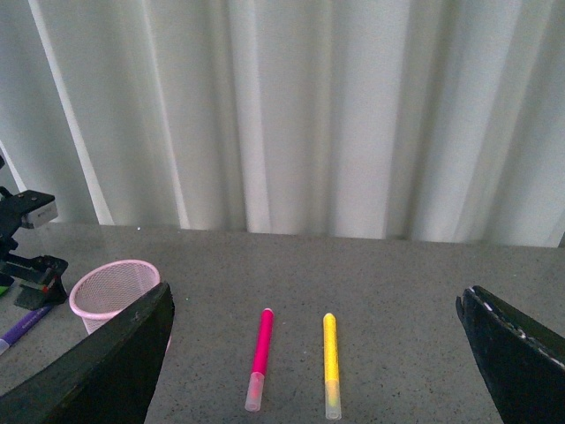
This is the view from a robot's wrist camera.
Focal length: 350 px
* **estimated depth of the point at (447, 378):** 385 mm
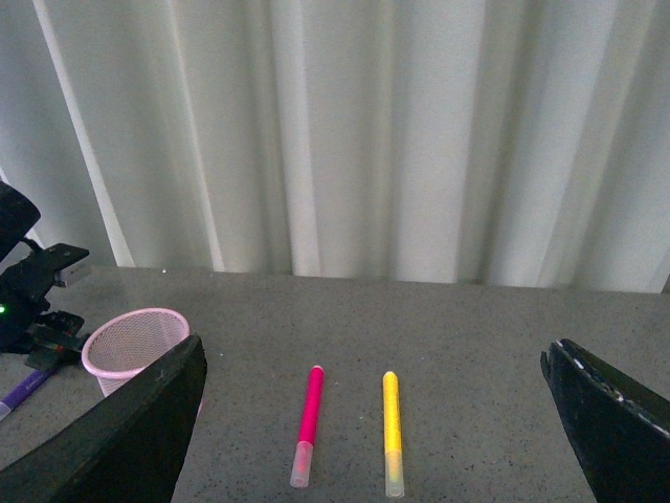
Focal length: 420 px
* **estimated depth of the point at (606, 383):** 80 mm
